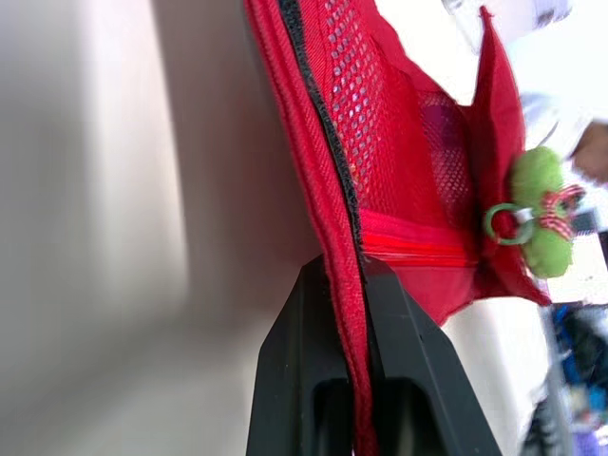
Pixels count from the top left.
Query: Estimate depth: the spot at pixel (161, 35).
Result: 9.7 cm.
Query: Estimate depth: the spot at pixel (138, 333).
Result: 7.6 cm.
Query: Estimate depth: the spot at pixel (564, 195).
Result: 18.3 cm.
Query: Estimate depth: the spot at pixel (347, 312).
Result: 6.2 cm.
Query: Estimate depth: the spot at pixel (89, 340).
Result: 7.0 cm.
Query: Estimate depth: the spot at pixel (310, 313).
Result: 6.5 cm.
